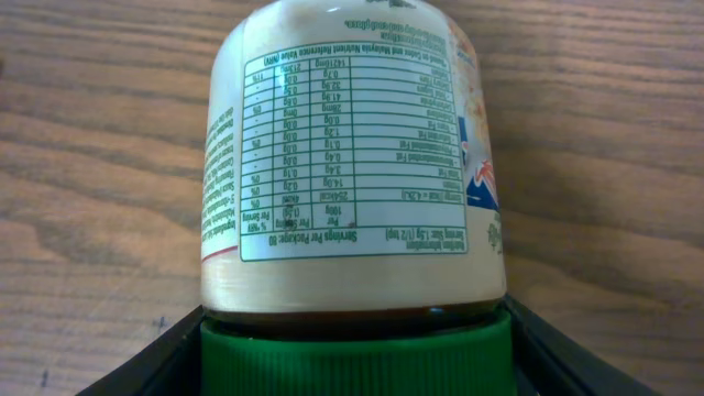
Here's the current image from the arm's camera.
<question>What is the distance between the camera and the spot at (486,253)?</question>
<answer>Around 7.4 centimetres</answer>
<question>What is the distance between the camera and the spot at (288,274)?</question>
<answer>Around 6.4 centimetres</answer>
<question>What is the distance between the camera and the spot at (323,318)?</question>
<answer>Around 6.2 centimetres</answer>
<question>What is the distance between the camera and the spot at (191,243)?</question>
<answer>Around 12.1 centimetres</answer>
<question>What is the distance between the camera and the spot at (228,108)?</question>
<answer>Around 7.7 centimetres</answer>
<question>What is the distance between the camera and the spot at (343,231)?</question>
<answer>Around 6.4 centimetres</answer>
